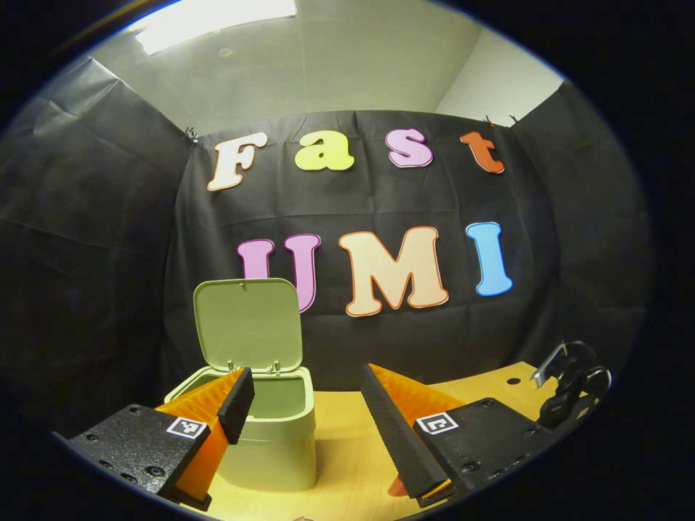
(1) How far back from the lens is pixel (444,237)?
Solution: 73.7 cm.
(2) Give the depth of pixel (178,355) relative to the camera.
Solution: 69.0 cm.
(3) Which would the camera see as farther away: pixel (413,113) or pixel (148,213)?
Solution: Pixel (413,113).
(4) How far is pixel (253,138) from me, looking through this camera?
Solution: 82.4 cm.
